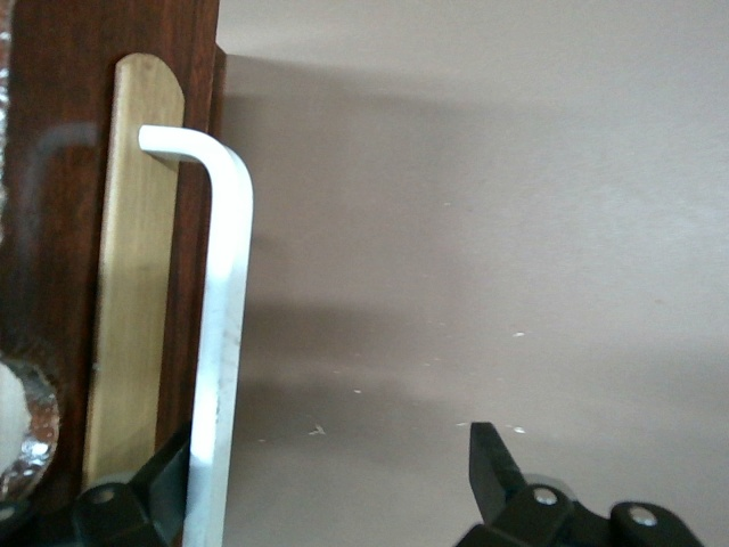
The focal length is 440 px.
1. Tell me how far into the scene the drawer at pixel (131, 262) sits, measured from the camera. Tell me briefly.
The drawer at pixel (131, 262) has a depth from the camera of 136 mm.
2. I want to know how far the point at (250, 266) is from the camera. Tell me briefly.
The point at (250, 266) has a depth from the camera of 284 mm.
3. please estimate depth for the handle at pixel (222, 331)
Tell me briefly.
In camera coordinates, the handle at pixel (222, 331) has a depth of 122 mm.
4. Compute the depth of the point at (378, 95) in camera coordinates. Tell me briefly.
In this image, the depth of the point at (378, 95) is roughly 266 mm.
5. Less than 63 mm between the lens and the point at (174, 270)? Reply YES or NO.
NO
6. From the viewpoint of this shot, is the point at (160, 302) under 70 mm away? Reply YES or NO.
NO
